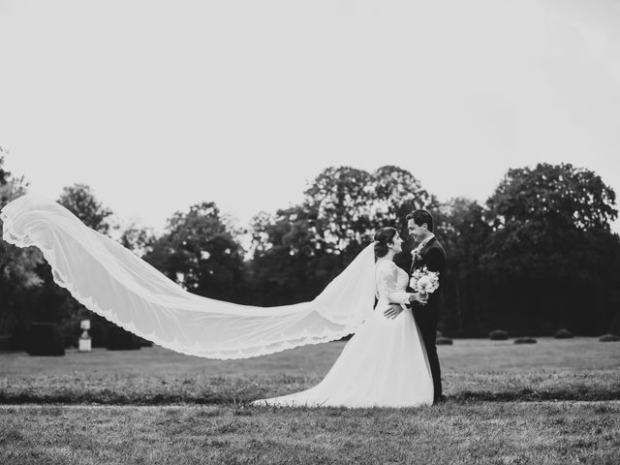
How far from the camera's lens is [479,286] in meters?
64.8

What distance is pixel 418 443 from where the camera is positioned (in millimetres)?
6707

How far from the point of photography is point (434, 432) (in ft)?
23.7

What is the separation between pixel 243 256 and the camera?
235 feet

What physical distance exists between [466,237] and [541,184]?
8.99m

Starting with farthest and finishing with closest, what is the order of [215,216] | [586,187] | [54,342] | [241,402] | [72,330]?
[215,216], [586,187], [72,330], [54,342], [241,402]

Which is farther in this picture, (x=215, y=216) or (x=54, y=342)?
(x=215, y=216)

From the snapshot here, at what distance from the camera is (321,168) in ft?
205

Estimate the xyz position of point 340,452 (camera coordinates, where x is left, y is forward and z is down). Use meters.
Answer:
(-0.29, 6.32, 2.12)

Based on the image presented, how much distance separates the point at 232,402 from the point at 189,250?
193 feet

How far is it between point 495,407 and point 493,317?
56.9 metres

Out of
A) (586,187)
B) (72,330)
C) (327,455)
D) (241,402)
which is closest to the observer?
(327,455)

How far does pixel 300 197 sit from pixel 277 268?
759 cm

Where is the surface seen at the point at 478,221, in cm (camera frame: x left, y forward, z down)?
(-1656, 6469, -110)

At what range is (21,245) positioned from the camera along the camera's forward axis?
9.82 metres

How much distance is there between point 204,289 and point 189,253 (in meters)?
4.23

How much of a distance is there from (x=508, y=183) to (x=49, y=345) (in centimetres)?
4451

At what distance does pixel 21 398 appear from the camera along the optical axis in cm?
1145

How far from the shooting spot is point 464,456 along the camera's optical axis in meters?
6.12

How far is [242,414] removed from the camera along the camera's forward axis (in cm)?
873

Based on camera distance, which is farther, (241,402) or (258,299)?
(258,299)

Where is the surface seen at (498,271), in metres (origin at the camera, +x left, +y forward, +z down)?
(-17.24, 60.06, 3.59)

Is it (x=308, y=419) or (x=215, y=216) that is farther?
(x=215, y=216)
